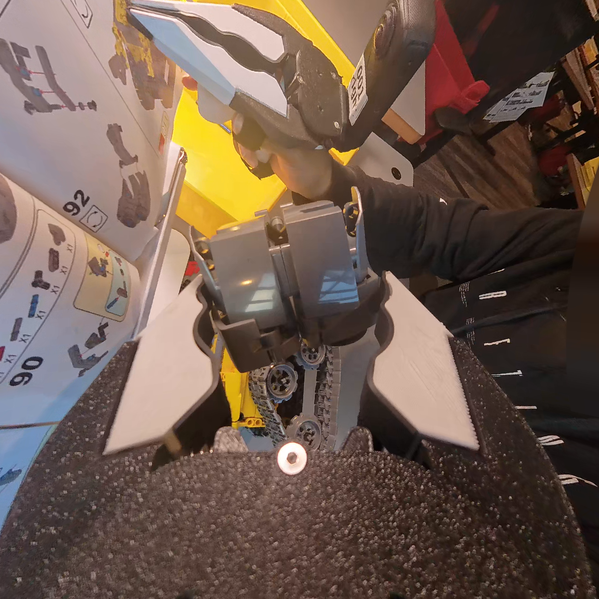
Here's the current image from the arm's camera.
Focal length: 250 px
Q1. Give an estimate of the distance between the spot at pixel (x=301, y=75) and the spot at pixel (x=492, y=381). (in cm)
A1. 24.1

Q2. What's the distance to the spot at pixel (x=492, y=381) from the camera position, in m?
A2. 0.074

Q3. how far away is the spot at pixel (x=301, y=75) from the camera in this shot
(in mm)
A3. 197

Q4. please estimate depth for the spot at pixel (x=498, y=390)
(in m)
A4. 0.071

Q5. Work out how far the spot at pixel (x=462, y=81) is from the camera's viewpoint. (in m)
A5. 1.003

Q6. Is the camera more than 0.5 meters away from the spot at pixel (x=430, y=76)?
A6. yes

